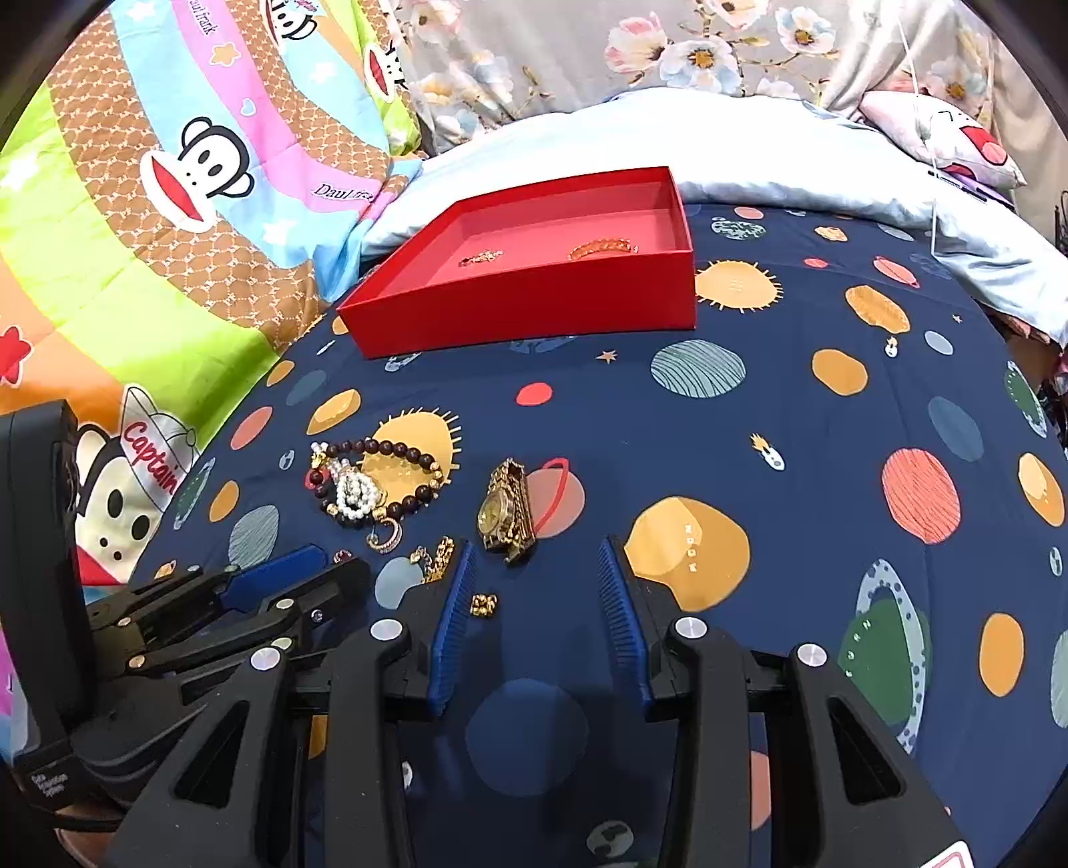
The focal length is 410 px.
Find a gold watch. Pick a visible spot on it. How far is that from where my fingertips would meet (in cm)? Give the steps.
Where the fingertips would meet: pixel (539, 564), depth ≈ 12.9 cm
Gold watch: pixel (506, 525), depth ≈ 16.0 cm
Forward = object depth - fingertip depth = 16.0 - 12.9 = 3.1 cm
Right of the fingertips ≈ -1.3 cm
Down from the fingertips ≈ -0.7 cm
Total distance = √(forward² + right² + down²) = √(3.1² + (-1.3)² + (-0.7)²) = 3.4 cm
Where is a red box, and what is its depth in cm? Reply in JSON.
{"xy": [420, 302], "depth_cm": 24.7}
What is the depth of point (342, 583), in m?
0.148
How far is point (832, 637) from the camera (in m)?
0.104
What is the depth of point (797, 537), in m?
0.131
